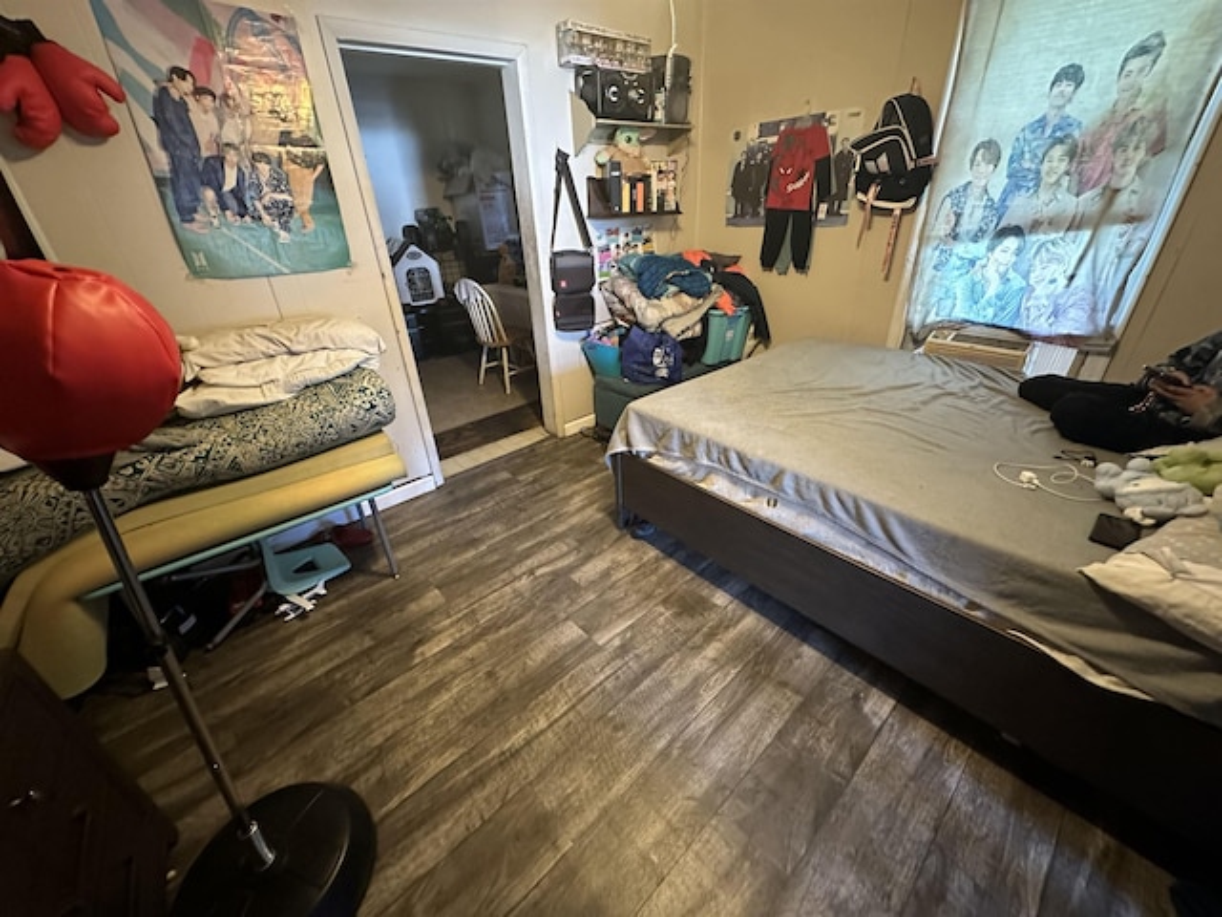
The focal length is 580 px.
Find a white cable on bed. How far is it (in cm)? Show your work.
Location: (1054, 478)
Opposite edges: (993, 469), (1100, 497)
Size in pixels = sqrt((1100 - 993)**2 + (497 - 469)**2) = 111 px
Physical size ~ 29.2 cm
Distance = focal length * physical size / size in pixels = 580 * 29.2 / 111 = 152.6 cm
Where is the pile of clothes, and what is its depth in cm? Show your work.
Location: (682, 295)
Opposite edges: (600, 287), (762, 304)
Size in pixels = sqrt((762 - 600)**2 + (304 - 287)**2) = 163 px
Physical size ~ 79.3 cm
Distance = focal length * physical size / size in pixels = 580 * 79.3 / 163 = 282.2 cm
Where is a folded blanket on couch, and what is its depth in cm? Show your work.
Location: (270, 362)
Opposite edges: (184, 383), (380, 337)
Size in pixels = sqrt((380 - 184)**2 + (383 - 337)**2) = 201 px
Physical size ~ 64.8 cm
Distance = focal length * physical size / size in pixels = 580 * 64.8 / 201 = 187.0 cm
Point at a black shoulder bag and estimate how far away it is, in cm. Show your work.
Location: (571, 262)
Opposite edges: (562, 149), (575, 329)
Size in pixels = sqrt((575 - 562)**2 + (329 - 149)**2) = 180 px
Physical size ~ 86.8 cm
Distance = focal length * physical size / size in pixels = 580 * 86.8 / 180 = 279.7 cm
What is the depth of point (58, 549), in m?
1.489
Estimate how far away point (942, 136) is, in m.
2.261
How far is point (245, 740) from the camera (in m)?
1.550
